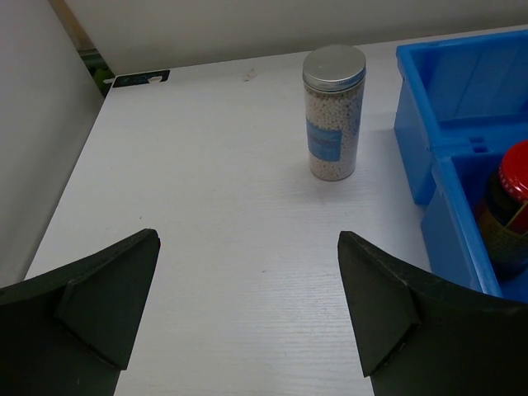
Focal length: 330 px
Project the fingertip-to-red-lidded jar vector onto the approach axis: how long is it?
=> 2.5 inches
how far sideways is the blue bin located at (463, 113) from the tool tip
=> 10.6 inches to the right
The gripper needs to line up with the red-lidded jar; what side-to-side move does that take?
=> 7.3 inches to the right
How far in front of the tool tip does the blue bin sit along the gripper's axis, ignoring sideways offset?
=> 10.7 inches
